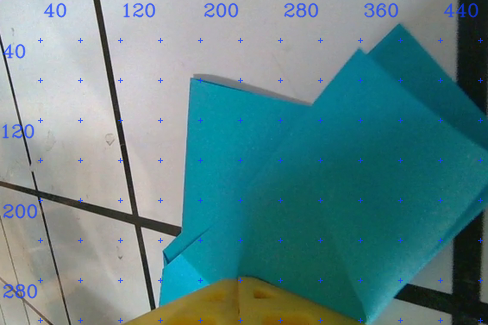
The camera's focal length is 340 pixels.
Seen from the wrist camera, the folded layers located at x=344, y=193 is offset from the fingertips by 19 millimeters to the right.
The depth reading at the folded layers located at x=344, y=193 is 63 millimeters.
